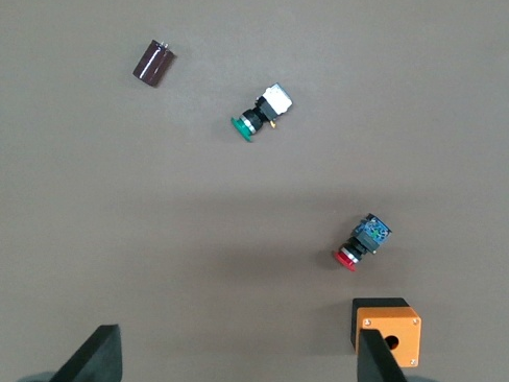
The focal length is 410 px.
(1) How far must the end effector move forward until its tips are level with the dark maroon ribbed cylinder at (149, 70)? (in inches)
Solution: Still 14.4 inches.
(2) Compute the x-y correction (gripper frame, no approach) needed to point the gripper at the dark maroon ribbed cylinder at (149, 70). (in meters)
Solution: You'd move 0.137 meters left and 0.168 meters up.
